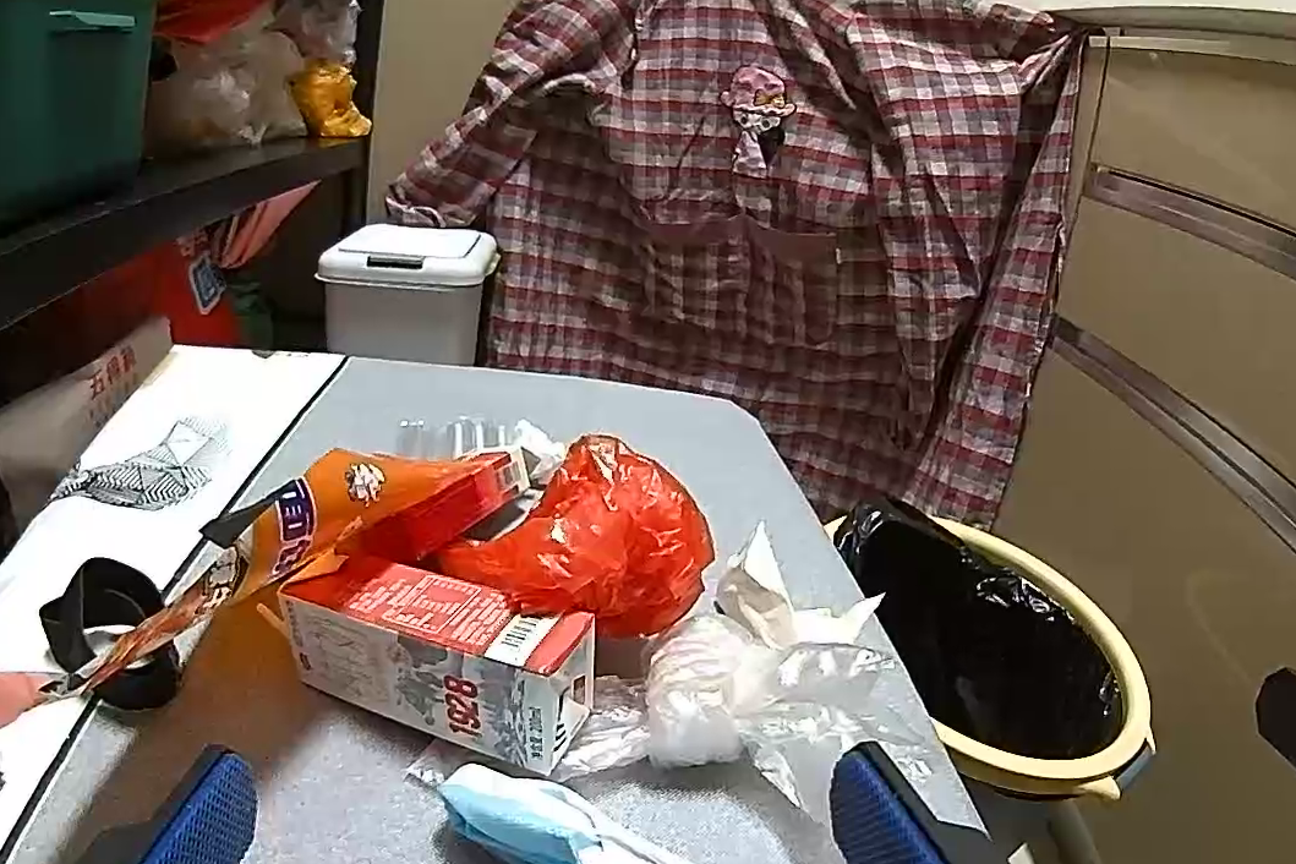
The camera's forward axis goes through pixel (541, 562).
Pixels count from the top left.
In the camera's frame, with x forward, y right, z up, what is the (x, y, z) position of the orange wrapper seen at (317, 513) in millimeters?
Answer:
(234, -74, 8)
